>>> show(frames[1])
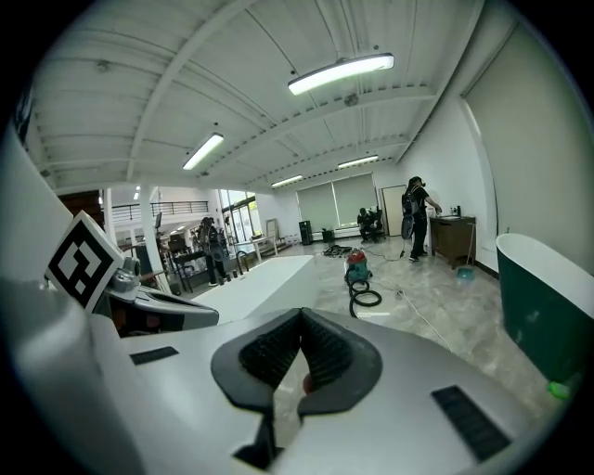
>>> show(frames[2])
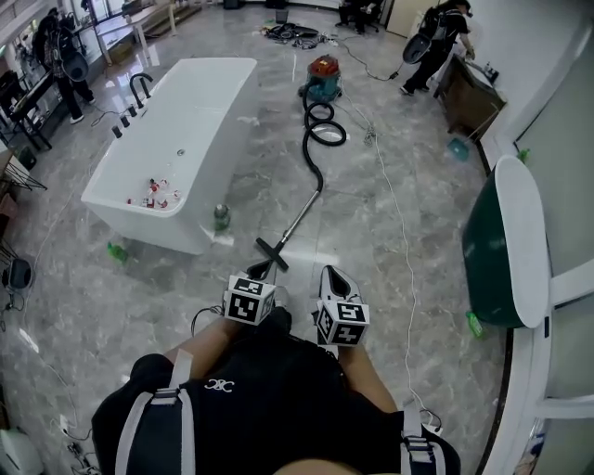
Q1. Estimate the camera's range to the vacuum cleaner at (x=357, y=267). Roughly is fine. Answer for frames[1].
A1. 7 feet.

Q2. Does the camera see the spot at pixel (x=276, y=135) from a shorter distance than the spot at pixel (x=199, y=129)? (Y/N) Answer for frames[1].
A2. N.

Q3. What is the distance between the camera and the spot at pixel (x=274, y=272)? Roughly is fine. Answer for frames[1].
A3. 5 feet.

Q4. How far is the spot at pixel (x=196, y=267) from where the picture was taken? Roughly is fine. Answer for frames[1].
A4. 11 feet.

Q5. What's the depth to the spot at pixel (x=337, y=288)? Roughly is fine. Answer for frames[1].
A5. 7 feet.

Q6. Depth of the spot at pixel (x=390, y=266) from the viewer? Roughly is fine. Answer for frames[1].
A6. 8 feet.

